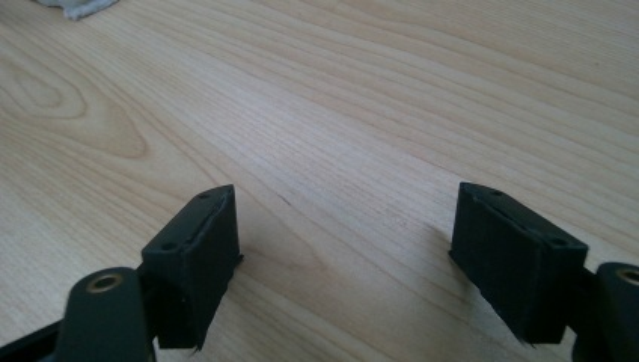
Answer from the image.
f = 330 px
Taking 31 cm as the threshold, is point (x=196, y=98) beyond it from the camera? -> no
